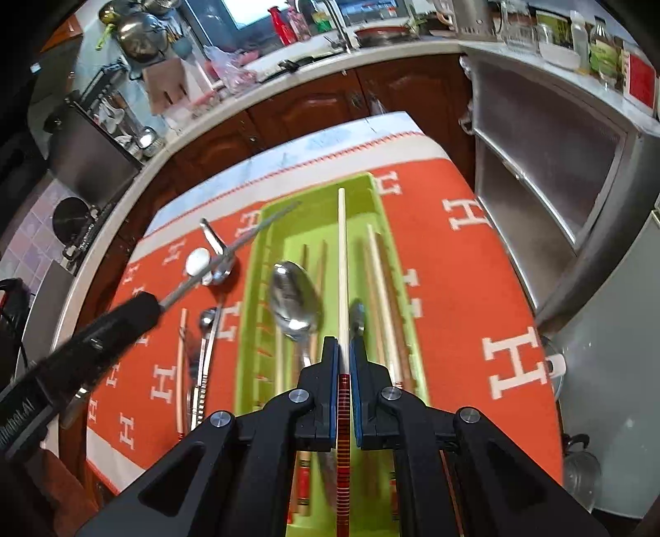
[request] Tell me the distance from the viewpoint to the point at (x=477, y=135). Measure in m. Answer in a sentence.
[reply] The camera sees the point at (x=477, y=135) at a depth of 0.648 m.
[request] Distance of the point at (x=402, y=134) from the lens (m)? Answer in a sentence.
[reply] The estimated depth of the point at (x=402, y=134) from the camera is 0.328 m.
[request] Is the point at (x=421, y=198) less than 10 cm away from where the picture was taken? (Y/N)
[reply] N
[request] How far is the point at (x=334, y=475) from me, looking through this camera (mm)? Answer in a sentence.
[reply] The distance between the lens and the point at (x=334, y=475) is 134 mm.
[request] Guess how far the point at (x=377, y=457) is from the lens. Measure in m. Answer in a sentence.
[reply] The camera sees the point at (x=377, y=457) at a depth of 0.134 m.
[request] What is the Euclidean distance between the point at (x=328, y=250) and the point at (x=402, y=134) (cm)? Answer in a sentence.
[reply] The point at (x=328, y=250) and the point at (x=402, y=134) are 23.2 cm apart.
